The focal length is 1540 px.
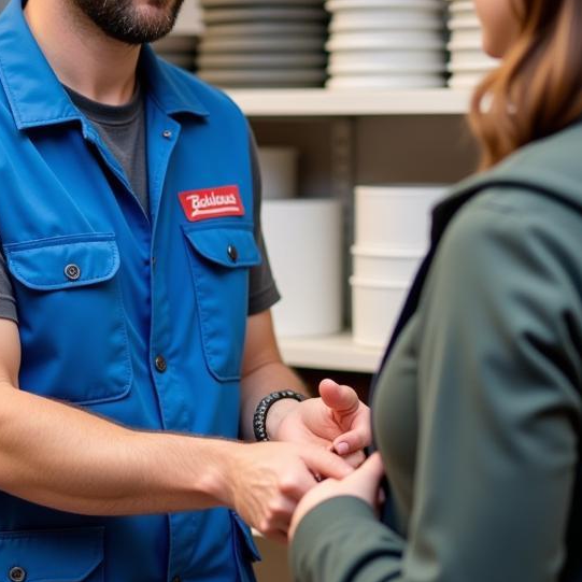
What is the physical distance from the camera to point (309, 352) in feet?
8.09

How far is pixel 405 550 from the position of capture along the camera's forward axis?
0.96 meters

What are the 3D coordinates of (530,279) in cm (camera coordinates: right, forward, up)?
(13, 84, 1)

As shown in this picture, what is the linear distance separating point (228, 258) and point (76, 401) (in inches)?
11.3

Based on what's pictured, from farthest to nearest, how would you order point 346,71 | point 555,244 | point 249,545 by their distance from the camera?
point 346,71 → point 249,545 → point 555,244

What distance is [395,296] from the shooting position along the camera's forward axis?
2.39 m

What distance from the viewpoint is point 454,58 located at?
7.65 ft

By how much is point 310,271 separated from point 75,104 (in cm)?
86

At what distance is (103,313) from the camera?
1655 mm

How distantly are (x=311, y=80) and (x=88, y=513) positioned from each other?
3.75 feet

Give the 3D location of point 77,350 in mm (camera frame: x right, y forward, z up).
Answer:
(-225, 1636, -62)

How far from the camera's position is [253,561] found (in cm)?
185

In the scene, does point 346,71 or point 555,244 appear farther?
point 346,71

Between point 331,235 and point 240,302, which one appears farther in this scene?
point 331,235

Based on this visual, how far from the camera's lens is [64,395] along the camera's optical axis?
163 cm

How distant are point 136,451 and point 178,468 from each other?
46mm

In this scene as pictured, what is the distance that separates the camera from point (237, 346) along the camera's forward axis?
184cm

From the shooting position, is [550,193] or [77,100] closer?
[550,193]

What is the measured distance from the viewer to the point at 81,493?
1.55 m

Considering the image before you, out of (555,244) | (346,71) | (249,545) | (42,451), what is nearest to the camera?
(555,244)

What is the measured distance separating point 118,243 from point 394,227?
77 centimetres

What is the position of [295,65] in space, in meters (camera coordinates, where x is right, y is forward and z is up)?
(0.01, 2.51, 0.37)

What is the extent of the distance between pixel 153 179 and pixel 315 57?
2.72ft
